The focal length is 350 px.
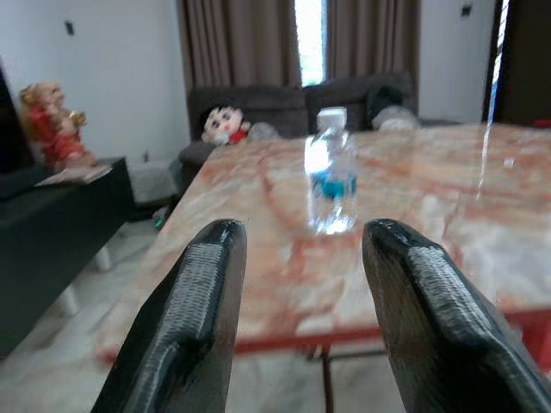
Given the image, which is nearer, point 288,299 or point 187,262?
point 187,262

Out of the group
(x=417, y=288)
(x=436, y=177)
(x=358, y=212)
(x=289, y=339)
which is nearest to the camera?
(x=417, y=288)

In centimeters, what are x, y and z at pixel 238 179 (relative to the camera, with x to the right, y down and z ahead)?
(-7.5, -4.8, 66.5)

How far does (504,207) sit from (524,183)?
0.119 m

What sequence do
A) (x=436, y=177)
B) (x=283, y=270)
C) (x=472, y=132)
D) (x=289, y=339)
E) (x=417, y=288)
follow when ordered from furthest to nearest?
(x=472, y=132)
(x=436, y=177)
(x=283, y=270)
(x=289, y=339)
(x=417, y=288)

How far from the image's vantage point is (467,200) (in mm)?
459

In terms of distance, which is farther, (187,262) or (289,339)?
(289,339)

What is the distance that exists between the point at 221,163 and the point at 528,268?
2.082 ft

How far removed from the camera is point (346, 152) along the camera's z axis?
37.4cm

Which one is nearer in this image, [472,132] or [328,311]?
[328,311]

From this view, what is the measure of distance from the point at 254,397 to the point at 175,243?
0.794m

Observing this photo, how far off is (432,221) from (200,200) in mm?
345

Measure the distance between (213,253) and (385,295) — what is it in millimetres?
43

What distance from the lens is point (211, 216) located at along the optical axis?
1.612ft

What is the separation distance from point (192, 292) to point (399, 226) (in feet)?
0.180

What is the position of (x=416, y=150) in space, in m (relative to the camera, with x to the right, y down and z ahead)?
(0.310, -0.123, 0.779)

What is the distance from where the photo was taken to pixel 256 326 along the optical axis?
0.266 meters

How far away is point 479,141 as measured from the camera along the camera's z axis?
32.26 inches

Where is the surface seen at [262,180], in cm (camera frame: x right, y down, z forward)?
(-3.0, -4.5, 64.3)

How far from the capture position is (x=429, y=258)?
6.9 cm

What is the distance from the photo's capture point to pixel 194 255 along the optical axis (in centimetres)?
7.1

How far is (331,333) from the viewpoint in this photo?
0.828 feet

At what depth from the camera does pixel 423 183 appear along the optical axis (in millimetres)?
543
